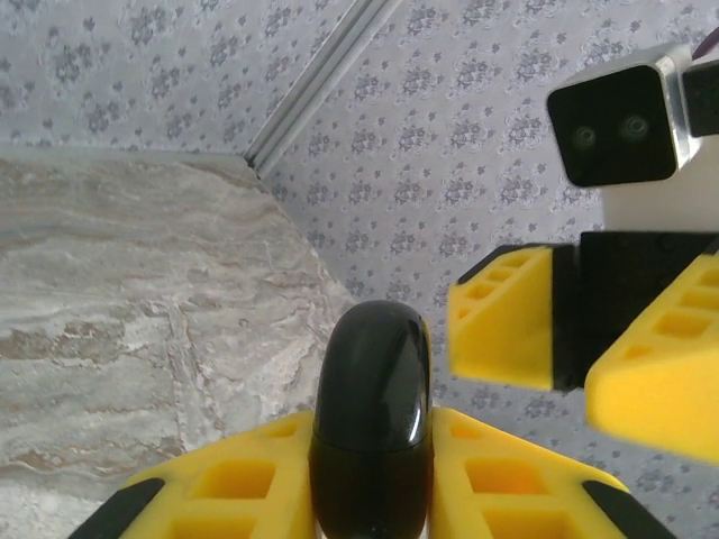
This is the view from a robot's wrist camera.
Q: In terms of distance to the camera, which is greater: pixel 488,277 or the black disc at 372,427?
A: Pixel 488,277
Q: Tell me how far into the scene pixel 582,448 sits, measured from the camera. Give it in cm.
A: 66.5 centimeters
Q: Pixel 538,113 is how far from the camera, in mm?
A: 608 millimeters
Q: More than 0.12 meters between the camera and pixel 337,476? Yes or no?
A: No
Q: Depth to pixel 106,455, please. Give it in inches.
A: 13.3 inches
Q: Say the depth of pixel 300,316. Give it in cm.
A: 60.1 centimeters
